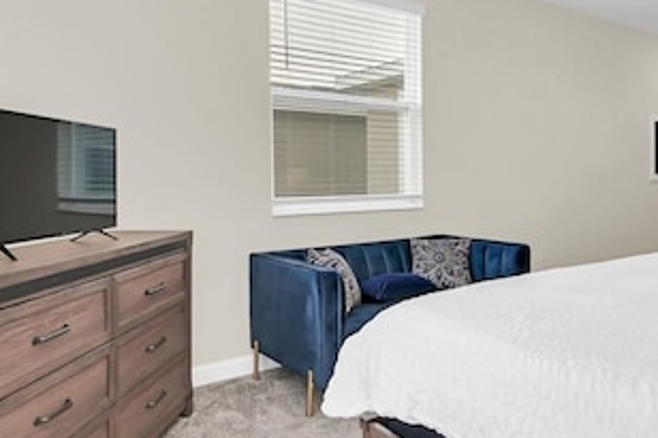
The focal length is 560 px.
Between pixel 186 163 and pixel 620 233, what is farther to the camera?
pixel 620 233

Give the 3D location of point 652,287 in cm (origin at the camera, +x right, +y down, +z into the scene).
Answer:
(112, 24, 176)

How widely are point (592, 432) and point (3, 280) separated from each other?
1566 mm

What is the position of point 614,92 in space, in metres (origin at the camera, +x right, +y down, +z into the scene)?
(2.92, -1.29, 5.19)

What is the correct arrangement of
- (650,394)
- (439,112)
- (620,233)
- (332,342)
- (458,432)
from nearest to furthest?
1. (650,394)
2. (458,432)
3. (332,342)
4. (439,112)
5. (620,233)

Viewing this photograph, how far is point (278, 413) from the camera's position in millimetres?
2980

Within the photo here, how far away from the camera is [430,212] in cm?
418

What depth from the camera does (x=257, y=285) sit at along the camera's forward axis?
11.2 ft

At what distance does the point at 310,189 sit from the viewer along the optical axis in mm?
3808

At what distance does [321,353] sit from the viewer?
9.18ft

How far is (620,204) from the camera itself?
5.32m

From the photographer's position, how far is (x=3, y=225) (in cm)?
207

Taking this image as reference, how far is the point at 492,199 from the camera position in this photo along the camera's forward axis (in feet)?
14.7

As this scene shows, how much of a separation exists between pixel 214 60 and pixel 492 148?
2278 millimetres

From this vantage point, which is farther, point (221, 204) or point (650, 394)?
point (221, 204)

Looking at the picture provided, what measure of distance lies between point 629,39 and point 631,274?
14.4 feet

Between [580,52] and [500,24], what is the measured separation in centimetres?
108

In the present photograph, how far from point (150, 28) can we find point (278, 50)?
2.44 ft

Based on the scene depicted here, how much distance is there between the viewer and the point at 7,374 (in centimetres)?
181

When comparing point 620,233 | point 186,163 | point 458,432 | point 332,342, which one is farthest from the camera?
point 620,233

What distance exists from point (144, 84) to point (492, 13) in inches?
108

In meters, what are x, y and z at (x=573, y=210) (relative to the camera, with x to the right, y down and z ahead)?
(2.35, -0.08, 4.99)
